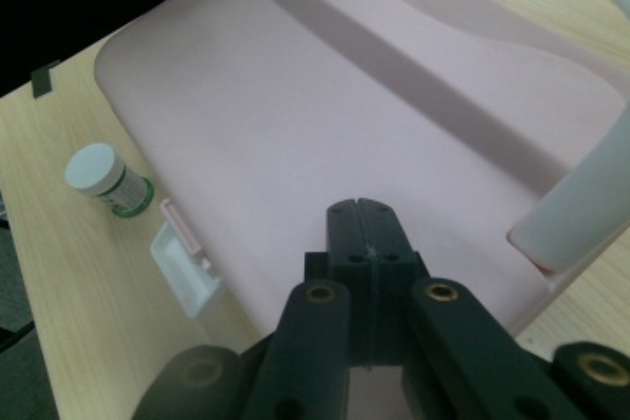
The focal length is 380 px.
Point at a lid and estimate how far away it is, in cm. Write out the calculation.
Position in the image: (95, 167)
Edge pixels: (76, 188), (114, 151)
Size in pixels = √((114 - 76)² + (188 - 151)²) = 53 px
Physical size ≈ 3.7 cm
Depth = focal length · physical size / size in pixels = 380 · 3.7 / 53 = 26.5 cm
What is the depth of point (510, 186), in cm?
10.0
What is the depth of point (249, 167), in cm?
12.2
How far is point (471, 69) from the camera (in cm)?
13.2
